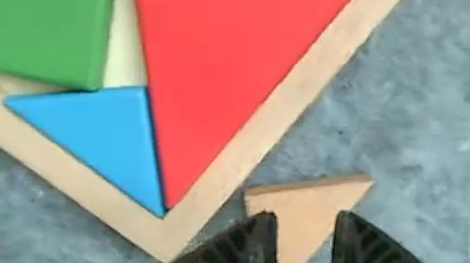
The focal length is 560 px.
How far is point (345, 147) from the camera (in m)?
0.155
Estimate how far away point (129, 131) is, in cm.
14.0
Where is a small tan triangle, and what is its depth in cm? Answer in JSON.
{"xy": [306, 200], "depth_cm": 14.9}
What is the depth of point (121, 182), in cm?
14.3
